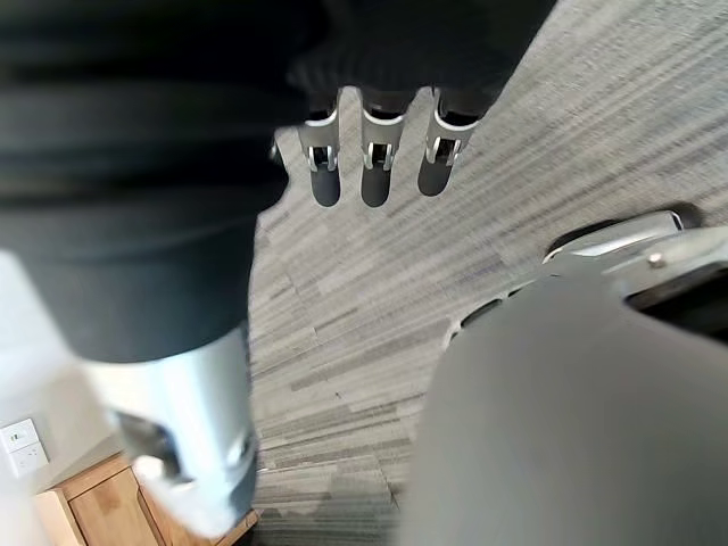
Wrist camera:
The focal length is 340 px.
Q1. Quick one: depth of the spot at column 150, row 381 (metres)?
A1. Roughly 0.065m

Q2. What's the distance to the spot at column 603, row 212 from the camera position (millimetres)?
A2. Roughly 495mm

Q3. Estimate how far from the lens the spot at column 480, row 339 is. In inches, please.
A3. Roughly 6.9in

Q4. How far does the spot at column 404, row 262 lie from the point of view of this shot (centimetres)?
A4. Roughly 68.1cm

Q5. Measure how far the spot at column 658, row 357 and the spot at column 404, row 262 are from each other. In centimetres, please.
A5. Roughly 56.3cm

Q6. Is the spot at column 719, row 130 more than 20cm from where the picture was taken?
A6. Yes

